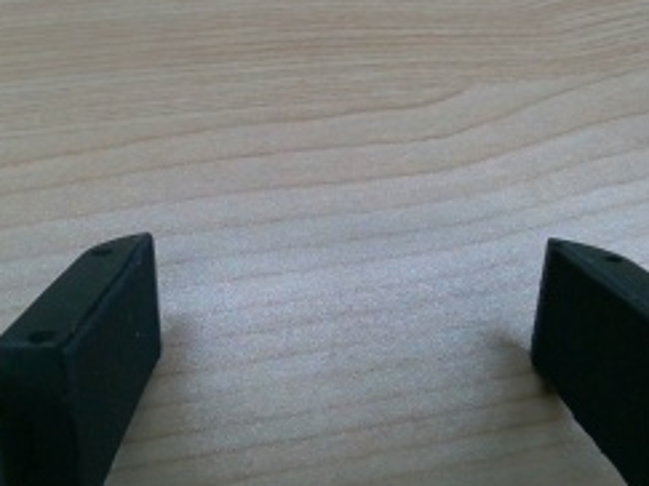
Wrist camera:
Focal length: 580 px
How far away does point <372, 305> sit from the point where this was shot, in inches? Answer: Estimated at 4 in.
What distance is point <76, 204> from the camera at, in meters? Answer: 0.12 m.
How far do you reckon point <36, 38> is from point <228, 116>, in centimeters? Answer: ~6 cm
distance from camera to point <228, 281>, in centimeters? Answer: 11 cm.
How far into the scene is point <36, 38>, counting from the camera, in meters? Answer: That's 0.14 m.
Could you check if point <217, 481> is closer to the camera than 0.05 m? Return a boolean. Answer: false
